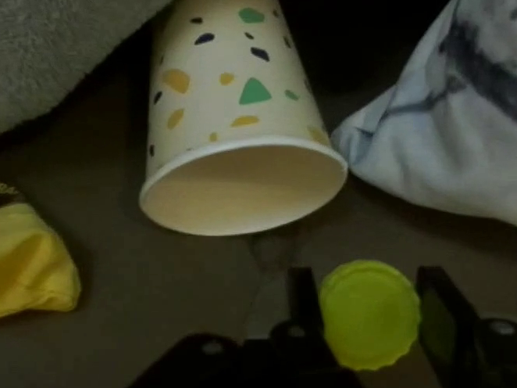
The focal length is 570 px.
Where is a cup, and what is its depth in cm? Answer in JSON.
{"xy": [246, 168], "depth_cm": 27.8}
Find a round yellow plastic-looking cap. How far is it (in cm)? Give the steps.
Location: (371, 307)
Edge pixels: (363, 260), (378, 367)
Apparent size = √((378 - 363)² + (367 - 260)²) = 108 px
Physical size ≈ 3.1 cm
Distance = focal length × physical size / apparent size = 570 × 3.1 / 108 = 16.4 cm
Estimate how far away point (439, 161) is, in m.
0.249
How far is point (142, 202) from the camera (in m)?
0.242
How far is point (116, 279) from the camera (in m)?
0.274
